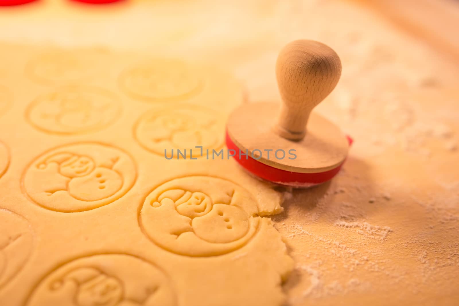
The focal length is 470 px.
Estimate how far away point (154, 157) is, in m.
0.28
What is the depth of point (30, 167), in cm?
26.2
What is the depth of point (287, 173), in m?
0.26
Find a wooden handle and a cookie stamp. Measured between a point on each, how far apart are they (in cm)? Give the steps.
Wooden handle: at (303, 83), depth ≈ 24.9 cm
Cookie stamp: at (199, 216), depth ≈ 24.5 cm
Gap across the image ≈ 8.9 cm
Depth gap = 24.9 - 24.5 = 0.4 cm
Total distance = √(gap across the image² + depth gap²) = √(8.9² + 0.4²) = 8.9 cm
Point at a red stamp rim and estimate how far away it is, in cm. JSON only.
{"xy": [282, 173], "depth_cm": 25.8}
